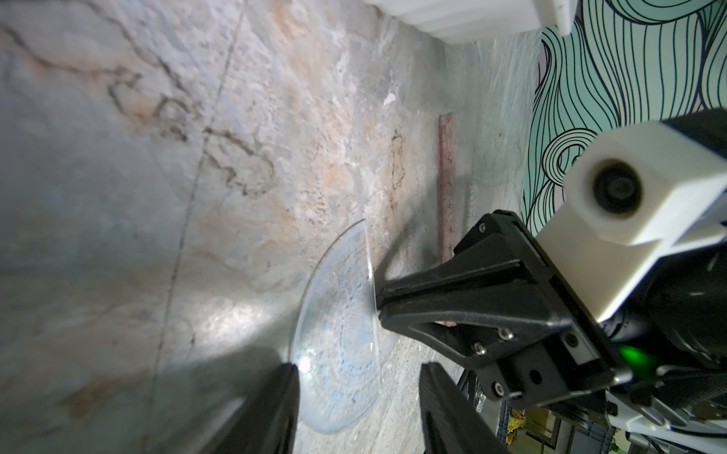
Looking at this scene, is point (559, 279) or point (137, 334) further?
point (559, 279)

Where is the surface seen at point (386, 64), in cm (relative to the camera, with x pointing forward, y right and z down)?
(12.3, 1.3, -7.6)

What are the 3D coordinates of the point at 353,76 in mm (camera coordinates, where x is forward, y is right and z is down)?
(107, -2, -61)

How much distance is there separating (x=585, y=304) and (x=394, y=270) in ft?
0.34

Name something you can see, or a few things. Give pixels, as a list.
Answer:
- clear half-round protractor (338, 345)

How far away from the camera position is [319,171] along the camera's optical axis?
9.9 centimetres

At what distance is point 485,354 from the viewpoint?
15.5cm

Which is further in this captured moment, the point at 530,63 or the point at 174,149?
the point at 530,63

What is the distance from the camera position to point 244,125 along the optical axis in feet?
0.24

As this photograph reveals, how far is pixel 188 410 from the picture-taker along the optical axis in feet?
0.24

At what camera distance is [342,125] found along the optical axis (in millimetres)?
106

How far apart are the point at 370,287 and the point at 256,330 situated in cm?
6.5

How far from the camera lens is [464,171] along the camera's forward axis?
0.23 meters

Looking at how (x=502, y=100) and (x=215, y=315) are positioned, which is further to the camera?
(x=502, y=100)

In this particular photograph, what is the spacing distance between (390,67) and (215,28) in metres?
0.08

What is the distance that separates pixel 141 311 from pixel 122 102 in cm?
4.5

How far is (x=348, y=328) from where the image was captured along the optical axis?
0.13 m

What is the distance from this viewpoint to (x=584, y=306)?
13.5 centimetres
